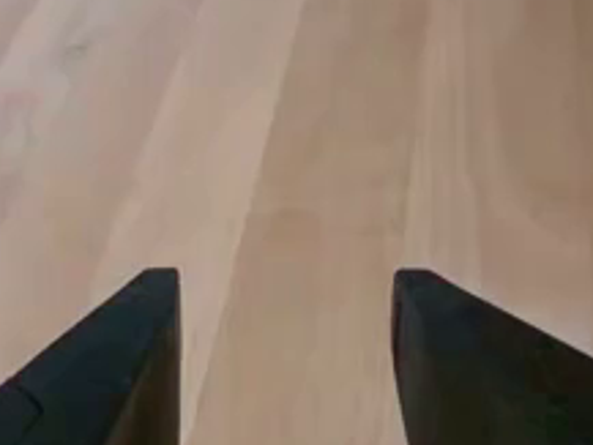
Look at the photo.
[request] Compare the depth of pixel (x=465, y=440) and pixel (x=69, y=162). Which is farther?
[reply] Pixel (x=69, y=162)
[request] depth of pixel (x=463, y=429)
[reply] 3.6 in
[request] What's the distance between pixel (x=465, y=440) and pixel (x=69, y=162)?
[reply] 9.7 in
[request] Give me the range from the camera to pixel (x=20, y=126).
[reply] 13.2 in
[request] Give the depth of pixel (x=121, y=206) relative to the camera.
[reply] 11.2 in
